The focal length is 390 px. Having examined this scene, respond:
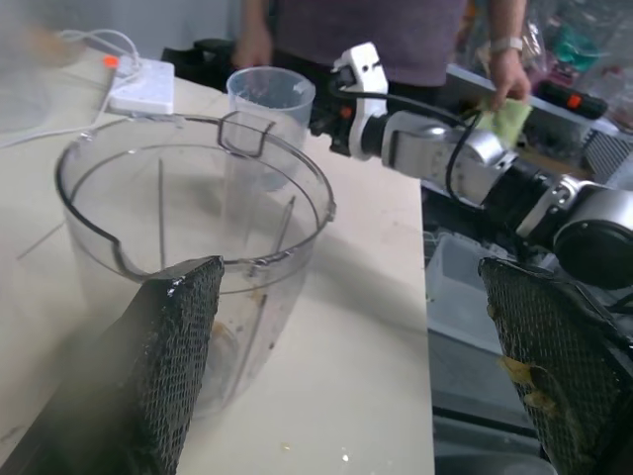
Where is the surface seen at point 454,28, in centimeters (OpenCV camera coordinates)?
(28.0, -42.4, 78.4)

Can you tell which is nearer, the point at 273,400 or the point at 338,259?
the point at 273,400

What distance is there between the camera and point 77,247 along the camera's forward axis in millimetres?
160

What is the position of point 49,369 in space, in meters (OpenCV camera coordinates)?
(-0.189, 0.095, 0.275)

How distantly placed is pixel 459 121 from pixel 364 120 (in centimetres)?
9.2

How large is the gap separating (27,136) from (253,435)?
0.451 metres

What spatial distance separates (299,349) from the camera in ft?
1.115

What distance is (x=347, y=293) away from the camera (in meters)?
0.407

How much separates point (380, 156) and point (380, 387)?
227 mm

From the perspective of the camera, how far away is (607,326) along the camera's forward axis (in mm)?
64

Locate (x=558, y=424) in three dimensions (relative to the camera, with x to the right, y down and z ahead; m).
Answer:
(0.044, 0.034, 0.069)

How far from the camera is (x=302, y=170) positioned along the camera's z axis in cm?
23.4

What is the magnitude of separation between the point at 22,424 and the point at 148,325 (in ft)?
0.870

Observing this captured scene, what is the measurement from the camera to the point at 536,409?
0.248 ft

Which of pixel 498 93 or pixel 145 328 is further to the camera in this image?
pixel 498 93

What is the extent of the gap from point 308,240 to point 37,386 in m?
0.233

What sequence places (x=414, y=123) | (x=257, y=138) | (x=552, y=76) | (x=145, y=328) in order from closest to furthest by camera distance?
(x=145, y=328)
(x=257, y=138)
(x=414, y=123)
(x=552, y=76)

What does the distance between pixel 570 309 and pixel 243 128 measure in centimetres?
21.4

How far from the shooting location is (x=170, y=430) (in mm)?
65

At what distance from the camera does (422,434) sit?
31.0 centimetres

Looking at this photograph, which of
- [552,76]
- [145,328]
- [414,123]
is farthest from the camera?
[552,76]

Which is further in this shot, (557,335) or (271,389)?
(271,389)

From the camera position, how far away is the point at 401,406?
0.325 meters
